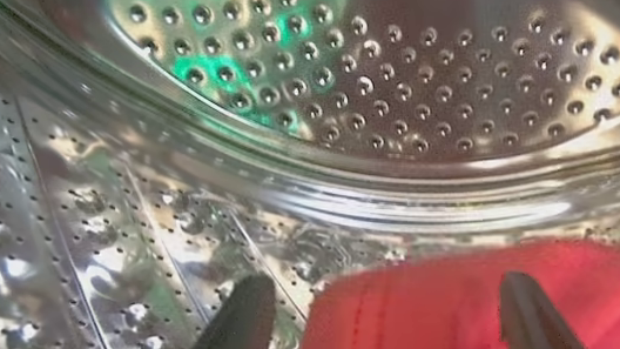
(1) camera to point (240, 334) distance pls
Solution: Around 9 cm.
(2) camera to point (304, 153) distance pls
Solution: Around 34 cm.
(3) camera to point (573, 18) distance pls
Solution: Around 27 cm.
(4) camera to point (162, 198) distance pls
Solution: Around 31 cm.
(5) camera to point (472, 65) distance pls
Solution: Around 30 cm.
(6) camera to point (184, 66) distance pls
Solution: Around 32 cm.
